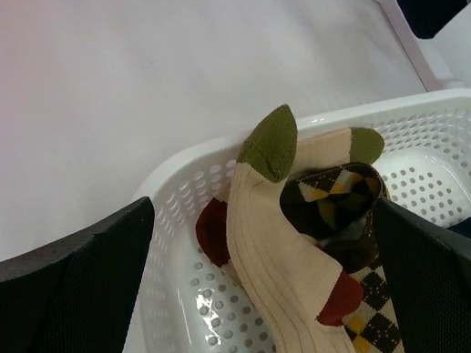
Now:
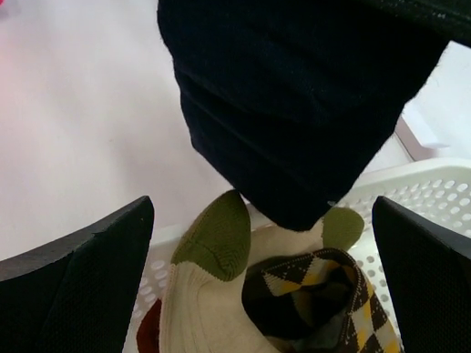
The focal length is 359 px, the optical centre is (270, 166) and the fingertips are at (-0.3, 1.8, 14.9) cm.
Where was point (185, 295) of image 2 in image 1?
[242, 191]
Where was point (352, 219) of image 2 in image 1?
[375, 140]
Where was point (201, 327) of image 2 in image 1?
[253, 219]
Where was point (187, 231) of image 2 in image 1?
[249, 137]
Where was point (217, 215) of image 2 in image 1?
[273, 124]
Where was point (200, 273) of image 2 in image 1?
[255, 174]
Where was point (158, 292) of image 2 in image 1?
[210, 193]
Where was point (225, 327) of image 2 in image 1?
[269, 221]
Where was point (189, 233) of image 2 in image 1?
[251, 138]
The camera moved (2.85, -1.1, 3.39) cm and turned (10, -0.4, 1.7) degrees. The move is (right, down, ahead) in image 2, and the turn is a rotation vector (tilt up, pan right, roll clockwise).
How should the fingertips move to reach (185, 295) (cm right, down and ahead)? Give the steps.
Match in image 1: (242, 191)
Lens distortion: small
Without the rotation = (242, 191) rotated by (-10, 0.4, -1.7) degrees = (245, 256)
Shift in x = 245 - 185 = 60 px
Pixels from centre = 245 - 270 = -25 px
Depth = (focal length * move right - pixels from centre * move ahead) / shift = (359 * 2.85 - (-25) * 3.39) / 60 = (1023.15 - (-84.75)) / 60 = 1107.9 / 60 = 18.5 cm
Right of the camera = (x - centre x) * depth / focal length = (185 - 270) * 18.5 / 359 = -4.4 cm
Down from the camera = (y - centre y) * depth / focal length = (295 - 166) * 18.5 / 359 = 6.6 cm
From the fingertips = (right, down, depth) - fingertips = (-4.4, 6.6, 18.5) - (-0.3, 1.8, 14.9) = (-4.1, 4.8, 3.6) cm
If I closed now, would that point be between the fingertips? no
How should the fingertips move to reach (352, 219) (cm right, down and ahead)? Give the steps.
Match in image 1: (375, 140)
Lens distortion: small
Without the rotation = (375, 140) rotated by (-10, 0.4, -1.7) degrees = (378, 200)
Shift in x = 378 - 352 = 26 px
Pixels from centre = 378 - 270 = 108 px
Depth = (focal length * move right - pixels from centre * move ahead) / shift = (359 * 2.85 - 108 * 3.39) / 26 = (1023.15 - 366.12) / 26 = 657.03 / 26 = 25.3 cm
Right of the camera = (x - centre x) * depth / focal length = (352 - 270) * 25.3 / 359 = 5.8 cm
Down from the camera = (y - centre y) * depth / focal length = (219 - 166) * 25.3 / 359 = 3.7 cm
From the fingertips = (right, down, depth) - fingertips = (5.8, 3.7, 25.3) - (-0.3, 1.8, 14.9) = (6.1, 1.9, 10.4) cm
If I closed now, would that point be between the fingertips? no
